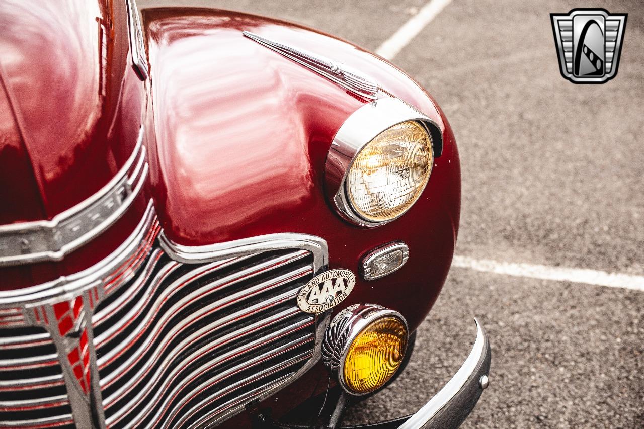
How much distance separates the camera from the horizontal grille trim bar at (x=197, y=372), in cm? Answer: 160.8
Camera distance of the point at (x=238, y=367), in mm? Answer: 1647
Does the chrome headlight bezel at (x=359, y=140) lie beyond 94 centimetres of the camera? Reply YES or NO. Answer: YES
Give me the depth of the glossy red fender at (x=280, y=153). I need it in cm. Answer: 163.2
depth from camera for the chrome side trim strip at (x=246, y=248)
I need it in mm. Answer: 1557
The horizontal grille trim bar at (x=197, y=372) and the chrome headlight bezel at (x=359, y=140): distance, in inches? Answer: 19.3
